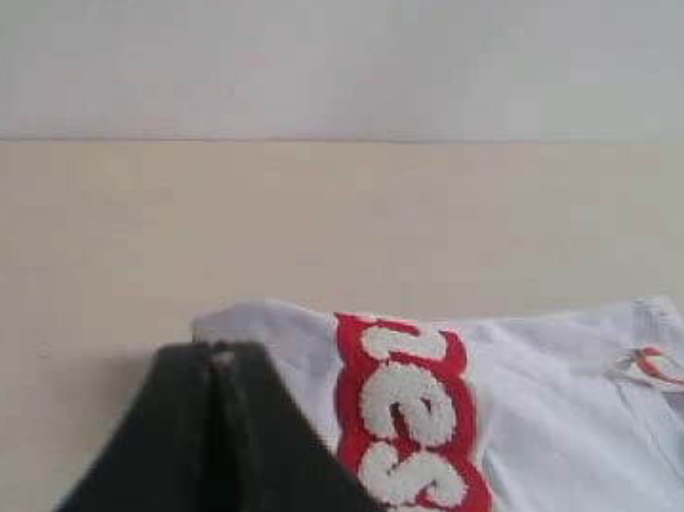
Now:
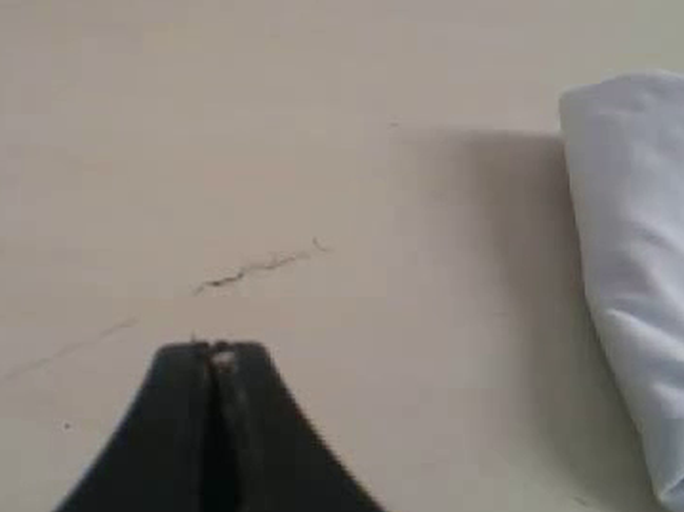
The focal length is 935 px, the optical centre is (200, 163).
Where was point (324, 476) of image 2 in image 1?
on the gripper
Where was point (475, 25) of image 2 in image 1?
[123, 225]
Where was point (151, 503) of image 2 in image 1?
on the gripper
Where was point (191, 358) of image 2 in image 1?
on the gripper
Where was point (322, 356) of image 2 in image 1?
out of view
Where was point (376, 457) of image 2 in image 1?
out of view
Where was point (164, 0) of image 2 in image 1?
out of view
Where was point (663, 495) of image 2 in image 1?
out of view
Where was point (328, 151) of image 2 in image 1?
out of view
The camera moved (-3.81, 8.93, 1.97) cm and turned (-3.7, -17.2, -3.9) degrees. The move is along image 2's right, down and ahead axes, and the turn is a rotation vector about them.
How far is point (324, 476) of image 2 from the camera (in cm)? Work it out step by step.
In image 1: it moves with the camera, so can't triangulate
Depth ≈ 8.4 cm
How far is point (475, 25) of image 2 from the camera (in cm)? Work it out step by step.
In image 1: (123, 225)
Lens distortion: small
With the camera's turn undone = (123, 225) rotated by (3.7, 17.2, 3.9) degrees = (405, 169)
Parallax in y = 169 - 25 = 144 px
Pixels from centre = 169 - 163 = 6 px
Depth = (focal length × move down - pixels from centre × move ahead) / parallax = (935 × 8.93 - 6 × 1.97) / 144 = (8349.55 - 11.82) / 144 = 8337.73 / 144 = 57.9 cm
